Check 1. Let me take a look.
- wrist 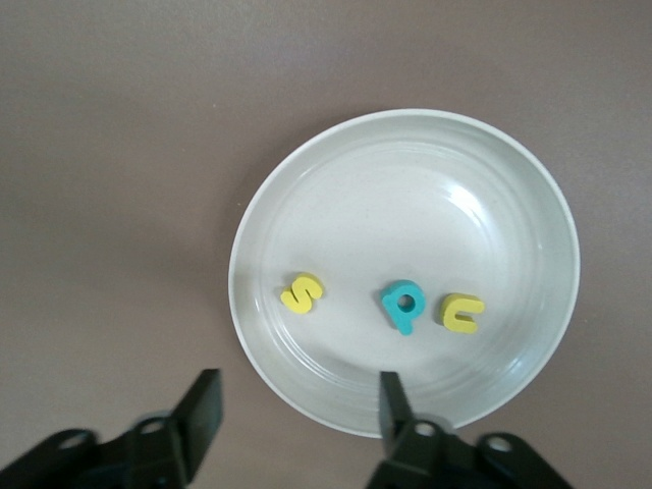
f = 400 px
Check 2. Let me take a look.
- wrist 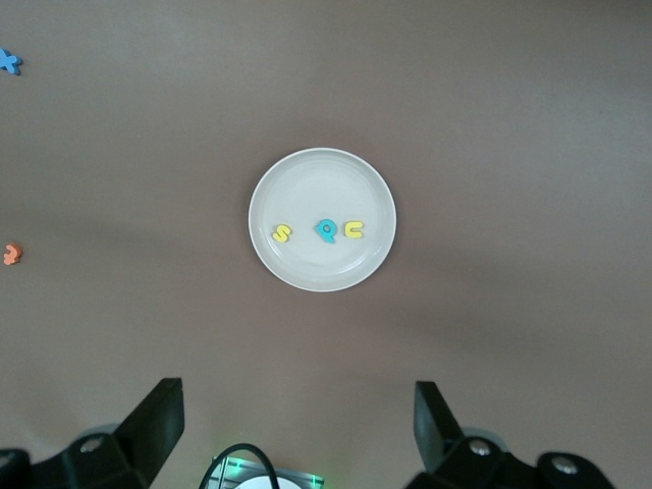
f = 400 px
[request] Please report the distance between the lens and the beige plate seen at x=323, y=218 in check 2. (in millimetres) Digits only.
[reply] 549
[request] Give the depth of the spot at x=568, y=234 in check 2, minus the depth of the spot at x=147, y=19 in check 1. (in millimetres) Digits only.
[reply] 345
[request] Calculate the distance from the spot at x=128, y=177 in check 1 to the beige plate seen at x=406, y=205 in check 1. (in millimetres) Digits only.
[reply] 164
